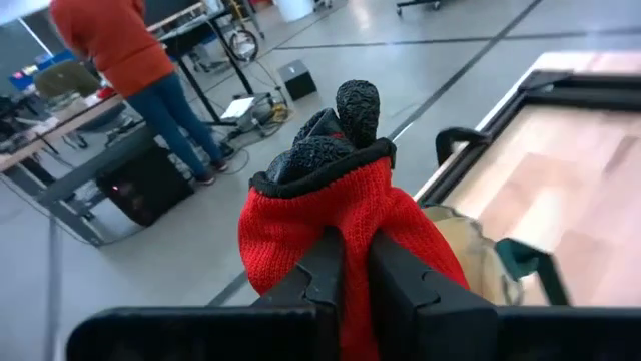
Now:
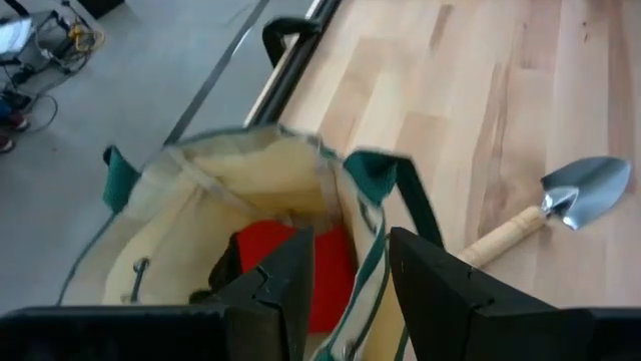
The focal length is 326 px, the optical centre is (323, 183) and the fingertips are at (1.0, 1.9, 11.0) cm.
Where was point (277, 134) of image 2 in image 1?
[448, 214]
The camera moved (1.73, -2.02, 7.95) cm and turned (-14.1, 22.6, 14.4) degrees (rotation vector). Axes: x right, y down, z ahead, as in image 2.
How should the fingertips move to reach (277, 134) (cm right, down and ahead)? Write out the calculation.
In image 1: (448, 214)
Lens distortion: small
Corrected for the turn = (448, 214) rotated by (14.1, -22.6, -14.4) degrees = (309, 119)
Shift in x = 309 - 277 = 32 px
Pixels from centre = 309 - 323 = -14 px
Depth = (focal length * move right - pixels from centre * move ahead) / shift = (326 * 1.73 - (-14) * 7.95) / 32 = (563.98 - (-111.3)) / 32 = 675.28 / 32 = 21.1 cm
Right of the camera = (x - centre x) * depth / focal length = (277 - 323) * 21.1 / 326 = -3.0 cm
Down from the camera = (y - centre y) * depth / focal length = (134 - 183) * 21.1 / 326 = -3.2 cm
From the fingertips = (right, down, depth) - fingertips = (-3.0, -3.2, 21.1) - (1.0, 1.9, 11.0) = (-4.0, -5.1, 10.1) cm
Would closing now pinch that exact spot? no
